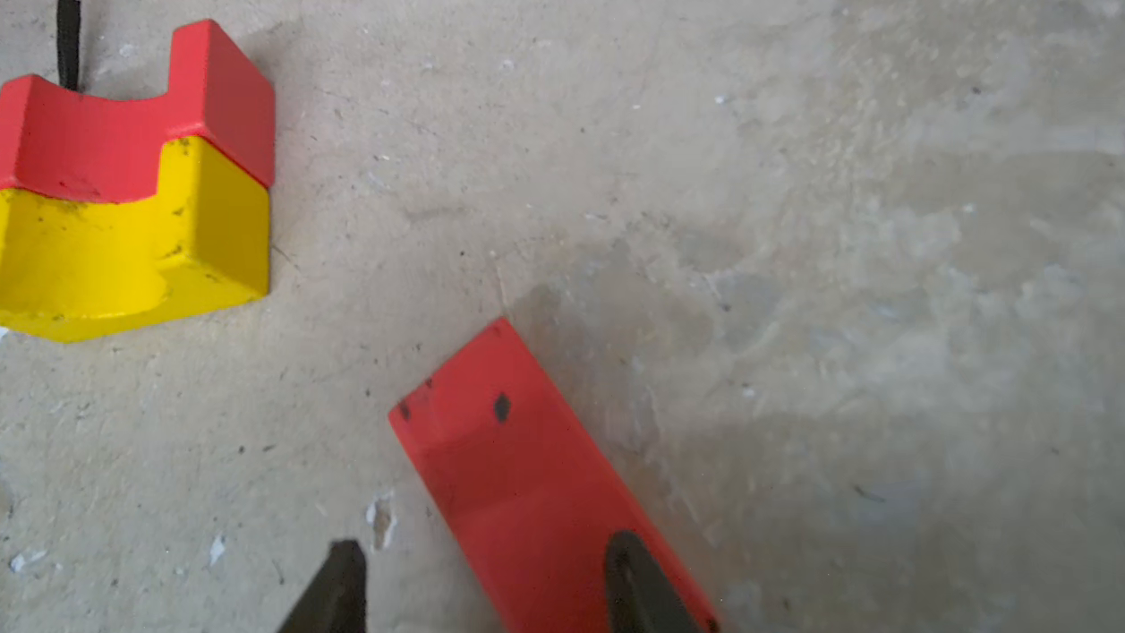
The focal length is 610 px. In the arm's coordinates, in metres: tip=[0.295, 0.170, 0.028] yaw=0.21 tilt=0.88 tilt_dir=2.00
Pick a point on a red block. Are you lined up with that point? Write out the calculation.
Red block: pixel (530, 495)
Where the gripper would land if lowered vertically: (494, 566)
Gap right in the picture ~ 0.006 m
Gap up in the picture ~ 0.011 m
Picture right, in the arm's axes = (cos(yaw), sin(yaw)) = (cos(0.21), sin(0.21)) = (0.978, 0.208)
Picture up, in the arm's axes = (-sin(yaw), cos(yaw)) = (-0.208, 0.978)
Move = gap right * picture right + gap up * picture up = 0.006 * (0.978, 0.208) + 0.011 * (-0.208, 0.978) = (0.004, 0.012) m
Goal = tip + move = (0.295, 0.170) + (0.004, 0.012) = (0.299, 0.182) m
Length of the move = sqrt(0.004**2 + 0.012**2) = 0.013 m
Lined up (within 0.02 m)? 0.013 < 0.02, so yes
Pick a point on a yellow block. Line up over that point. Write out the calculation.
Yellow block: pixel (77, 271)
Where the gripper would land if lowered vertically: (494, 566)
Gap right in the picture ~ -0.101 m
Gap up in the picture ~ 0.057 m
Picture right, in the arm's axes = (cos(yaw), sin(yaw)) = (cos(0.21), sin(0.21)) = (0.978, 0.208)
Picture up, in the arm's axes = (-sin(yaw), cos(yaw)) = (-0.208, 0.978)
Move = gap right * picture right + gap up * picture up = -0.101 * (0.978, 0.208) + 0.057 * (-0.208, 0.978) = (-0.111, 0.035) m
Goal = tip + move = (0.295, 0.170) + (-0.111, 0.035) = (0.184, 0.205) m
Length of the move = sqrt((-0.111)**2 + 0.035**2) = 0.116 m
Lined up to begin with (within 0.02 m)? 0.116 >= 0.02, so no
